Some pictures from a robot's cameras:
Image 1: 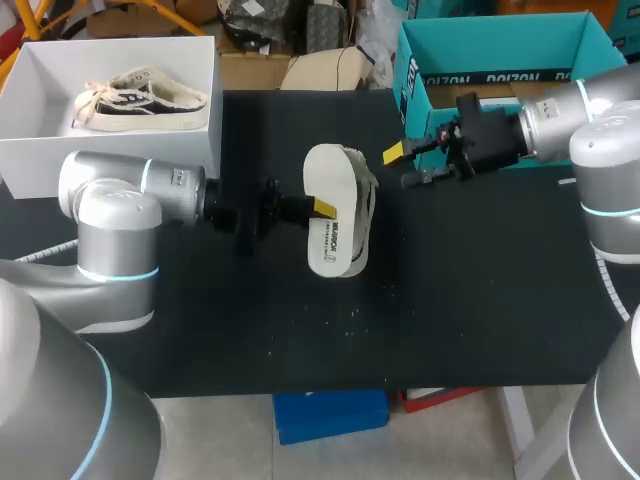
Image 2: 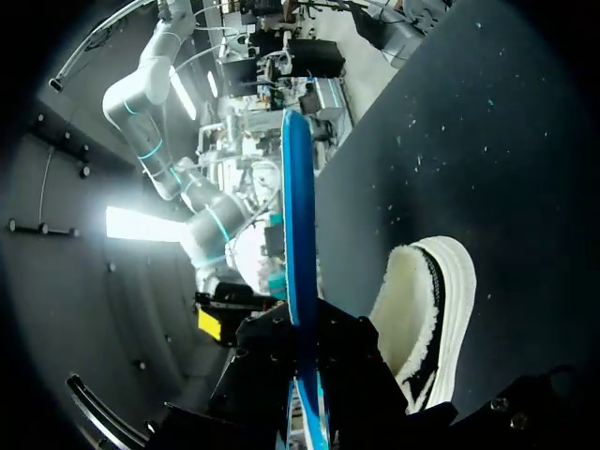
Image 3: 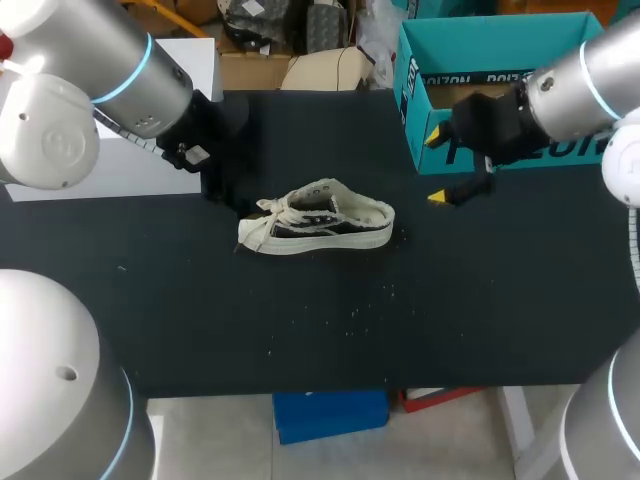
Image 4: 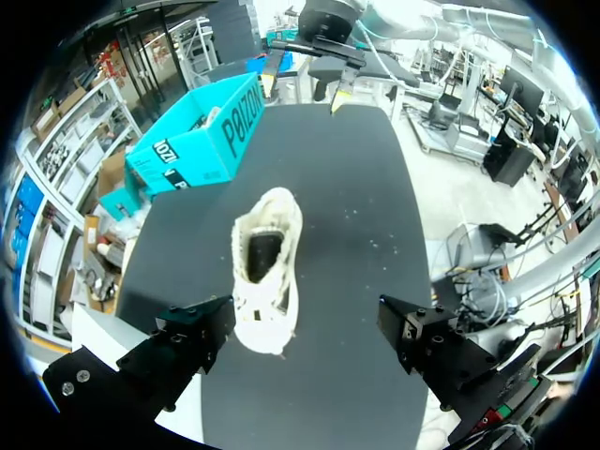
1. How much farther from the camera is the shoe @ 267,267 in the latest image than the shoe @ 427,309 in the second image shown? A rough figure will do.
6 inches
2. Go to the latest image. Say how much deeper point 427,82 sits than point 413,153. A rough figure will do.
~19 inches
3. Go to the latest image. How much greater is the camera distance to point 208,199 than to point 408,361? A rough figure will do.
~14 inches
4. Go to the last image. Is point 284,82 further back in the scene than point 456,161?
No
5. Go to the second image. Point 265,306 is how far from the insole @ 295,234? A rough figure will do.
~10 inches
